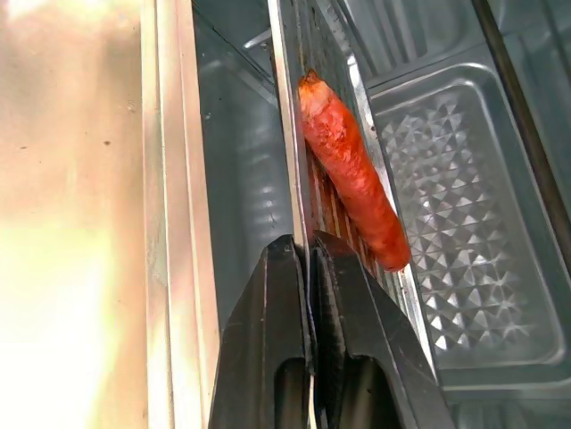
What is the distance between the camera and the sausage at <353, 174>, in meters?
0.119 m

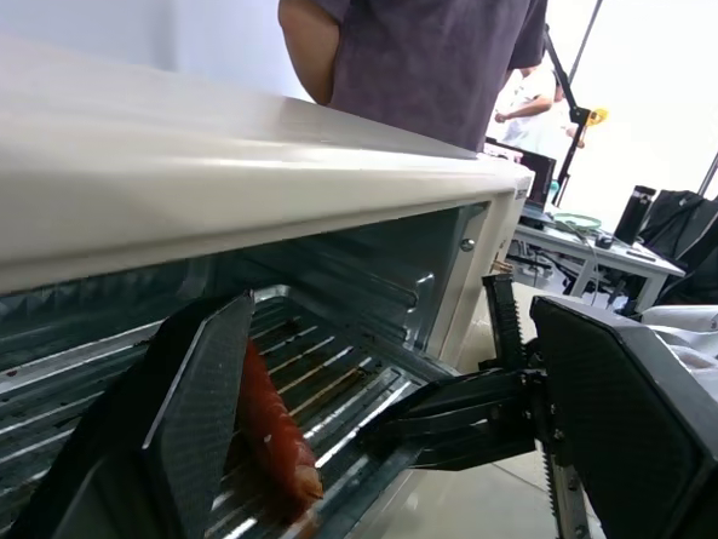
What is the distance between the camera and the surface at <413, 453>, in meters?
0.210 m

